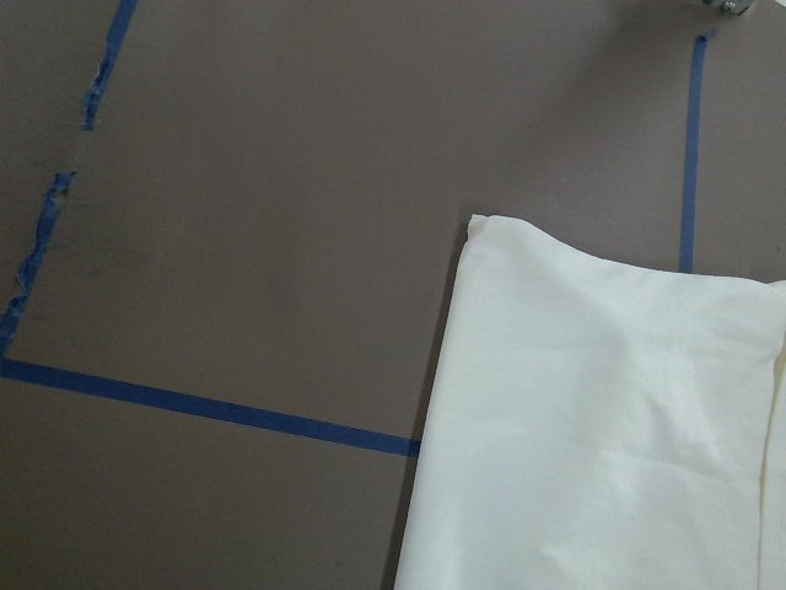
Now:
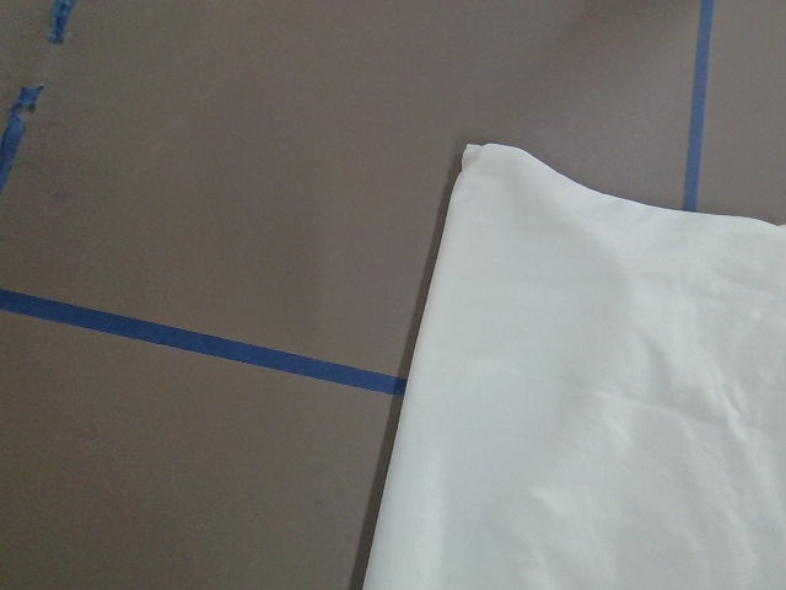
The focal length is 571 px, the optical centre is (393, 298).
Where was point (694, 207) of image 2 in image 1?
[690, 266]
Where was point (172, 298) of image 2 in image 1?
[197, 369]
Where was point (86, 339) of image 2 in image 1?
[117, 411]
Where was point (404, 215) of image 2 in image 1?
[415, 283]
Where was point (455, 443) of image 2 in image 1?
[467, 504]
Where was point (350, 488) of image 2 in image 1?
[368, 550]
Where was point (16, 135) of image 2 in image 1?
[51, 219]
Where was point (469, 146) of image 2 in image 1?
[474, 217]
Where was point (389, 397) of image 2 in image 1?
[404, 459]
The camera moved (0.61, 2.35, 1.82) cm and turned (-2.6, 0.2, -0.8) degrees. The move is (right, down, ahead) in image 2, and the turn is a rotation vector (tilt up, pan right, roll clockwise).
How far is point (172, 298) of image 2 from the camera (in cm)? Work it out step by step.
Match in image 1: (197, 369)
Lens distortion: small
Corrected for the turn = (197, 369) rotated by (2.6, -0.2, 0.8) degrees = (195, 340)
Disparity in y = 340 - 298 = 42 px
Pixels from centre = 340 - 298 = 42 px
Depth = (focal length · move down - pixels from centre · move ahead) / disparity = (571 · 2.35 - 42 · 1.82) / 42 = (1341.85 - 76.44) / 42 = 1265.41 / 42 = 30.1 cm
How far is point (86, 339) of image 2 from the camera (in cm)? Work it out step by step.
Match in image 1: (117, 411)
Lens distortion: small
Corrected for the turn = (117, 411) rotated by (2.6, -0.2, 0.8) degrees = (115, 381)
Disparity in y = 381 - 339 = 42 px
Pixels from centre = 381 - 298 = 83 px
Depth = (focal length · move down - pixels from centre · move ahead) / disparity = (571 · 2.35 - 83 · 1.82) / 42 = (1341.85 - 151.06) / 42 = 1190.79 / 42 = 28.4 cm
